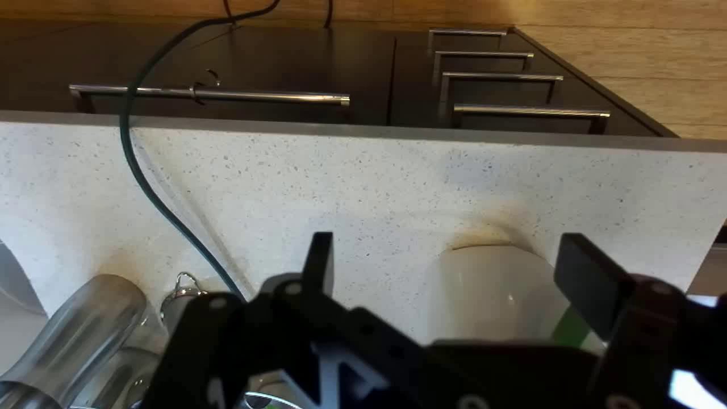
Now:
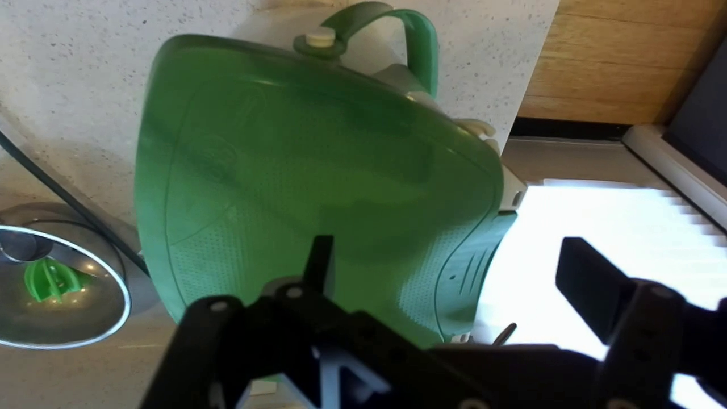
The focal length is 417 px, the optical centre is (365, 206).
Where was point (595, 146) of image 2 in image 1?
out of view
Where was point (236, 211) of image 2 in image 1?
out of view
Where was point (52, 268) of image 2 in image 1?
out of view
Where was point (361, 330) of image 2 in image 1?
on the gripper
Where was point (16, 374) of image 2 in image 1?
out of view
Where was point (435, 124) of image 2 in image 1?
out of view
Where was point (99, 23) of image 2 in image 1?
[337, 255]
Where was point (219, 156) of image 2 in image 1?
out of view
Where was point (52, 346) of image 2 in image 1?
out of view
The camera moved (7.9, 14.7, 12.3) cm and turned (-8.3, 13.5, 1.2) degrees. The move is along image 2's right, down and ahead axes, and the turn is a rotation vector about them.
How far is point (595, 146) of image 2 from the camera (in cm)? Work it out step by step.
Same point in image 1: out of view, so can't triangulate
Depth: about 163.2 cm
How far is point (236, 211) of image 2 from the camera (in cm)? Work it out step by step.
Same point in image 1: out of view, so can't triangulate
Depth: about 21.5 cm
